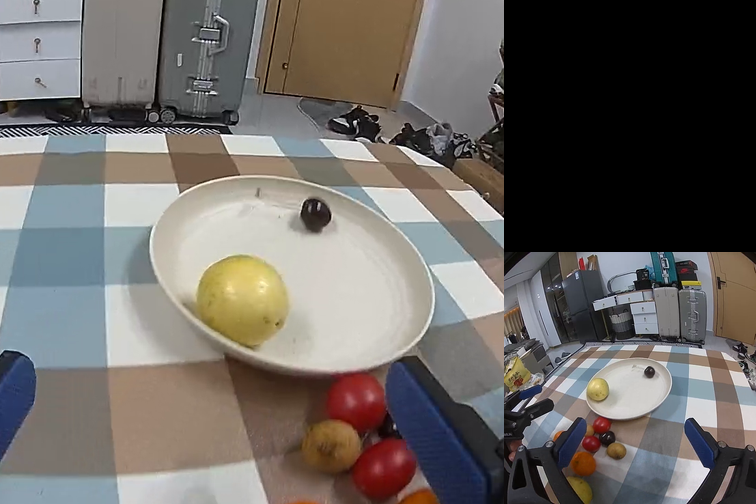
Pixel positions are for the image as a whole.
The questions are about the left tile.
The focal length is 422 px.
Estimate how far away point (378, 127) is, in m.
1.678
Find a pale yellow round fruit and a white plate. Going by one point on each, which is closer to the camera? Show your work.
Pale yellow round fruit: pixel (243, 301), depth ~ 21.6 cm
White plate: pixel (357, 297), depth ~ 28.1 cm
Compare the depths: 21.6 < 28.1
Answer: pale yellow round fruit
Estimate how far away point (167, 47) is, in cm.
148.4
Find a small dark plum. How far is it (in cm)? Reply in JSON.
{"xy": [317, 214], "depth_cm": 32.9}
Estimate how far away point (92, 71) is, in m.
1.492
